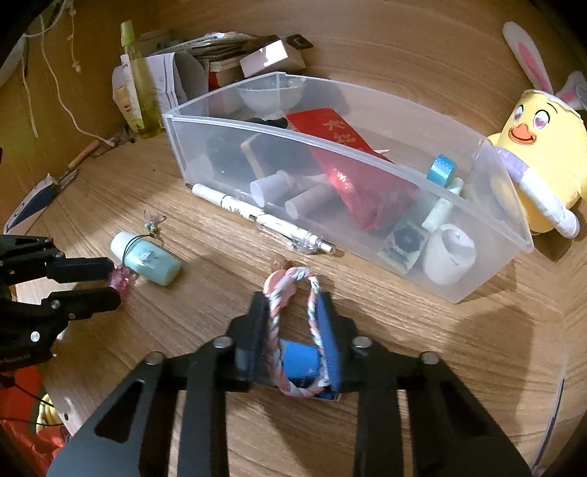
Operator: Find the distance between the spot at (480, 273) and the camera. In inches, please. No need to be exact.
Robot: Roughly 4 in.
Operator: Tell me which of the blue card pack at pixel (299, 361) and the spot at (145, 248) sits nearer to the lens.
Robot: The blue card pack at pixel (299, 361).
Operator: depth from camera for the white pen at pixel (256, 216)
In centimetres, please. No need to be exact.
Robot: Roughly 16 cm.
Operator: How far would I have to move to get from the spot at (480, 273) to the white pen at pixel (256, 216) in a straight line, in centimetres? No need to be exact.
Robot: Roughly 15 cm.
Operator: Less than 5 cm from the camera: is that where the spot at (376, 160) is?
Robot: No.
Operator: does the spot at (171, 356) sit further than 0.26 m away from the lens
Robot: No.
